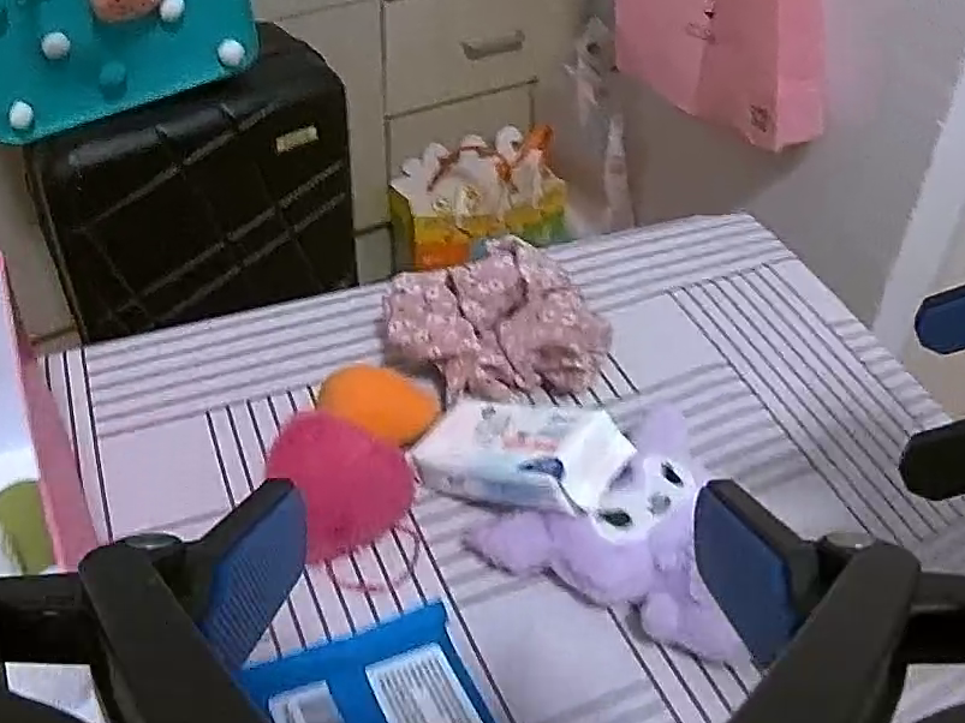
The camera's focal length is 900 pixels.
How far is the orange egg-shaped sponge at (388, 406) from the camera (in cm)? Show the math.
Actual span ~ 4.7 cm
Opposite edges: (329, 375), (428, 427)
Apparent span = sqrt((428 - 329)**2 + (427 - 375)**2) = 112 px
Distance from the camera = focal length * actual span / apparent span = 900 * 4.7 / 112 = 37.8 cm
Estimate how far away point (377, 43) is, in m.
1.16
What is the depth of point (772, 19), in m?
0.87
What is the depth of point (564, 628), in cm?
32.2
